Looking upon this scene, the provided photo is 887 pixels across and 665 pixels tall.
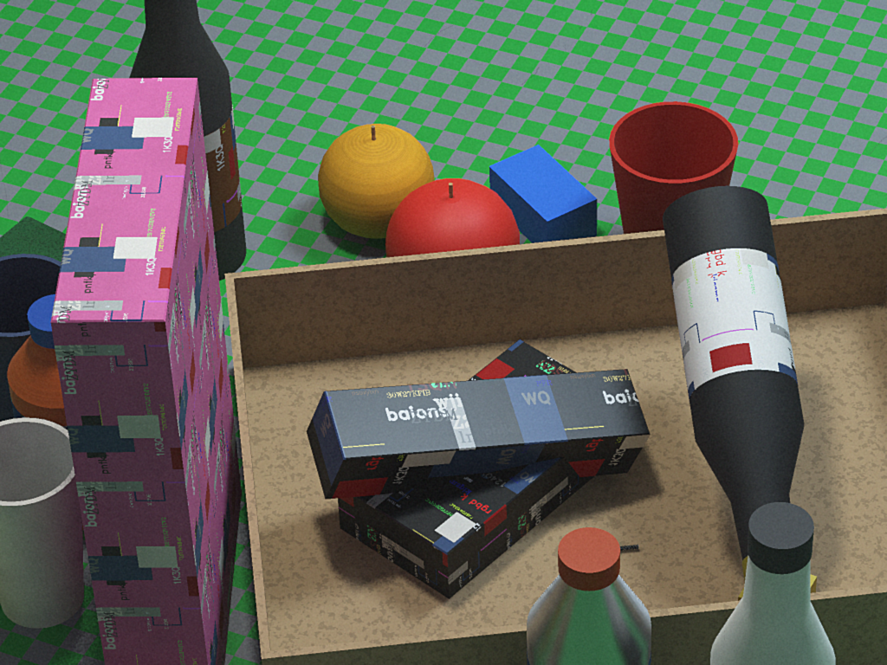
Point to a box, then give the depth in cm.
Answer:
(474, 429), 169.7 cm

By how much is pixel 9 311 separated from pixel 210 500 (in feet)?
0.839

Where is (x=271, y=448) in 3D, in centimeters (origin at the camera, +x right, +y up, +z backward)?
(-10.0, -6.7, -179.0)

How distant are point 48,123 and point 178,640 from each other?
0.547 m

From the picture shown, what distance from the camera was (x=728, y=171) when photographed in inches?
72.44

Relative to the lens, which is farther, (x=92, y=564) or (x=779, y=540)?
(x=92, y=564)

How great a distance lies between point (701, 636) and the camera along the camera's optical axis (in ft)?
5.260

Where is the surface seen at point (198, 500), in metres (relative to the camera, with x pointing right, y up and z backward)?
(-0.124, -0.085, -1.557)

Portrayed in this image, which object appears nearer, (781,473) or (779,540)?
(779,540)

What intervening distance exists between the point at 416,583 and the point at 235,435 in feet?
0.436

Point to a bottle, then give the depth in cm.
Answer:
(735,345), 166.8 cm

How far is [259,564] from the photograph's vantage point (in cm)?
162.4

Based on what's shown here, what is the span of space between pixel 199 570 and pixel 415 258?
31.1 cm

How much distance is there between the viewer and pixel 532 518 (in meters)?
1.729

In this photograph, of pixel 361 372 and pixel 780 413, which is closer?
pixel 780 413

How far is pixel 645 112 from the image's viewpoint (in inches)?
73.83

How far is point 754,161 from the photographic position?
77.65 inches

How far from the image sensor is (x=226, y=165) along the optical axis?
185.3cm

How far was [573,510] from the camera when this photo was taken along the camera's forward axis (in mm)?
1746
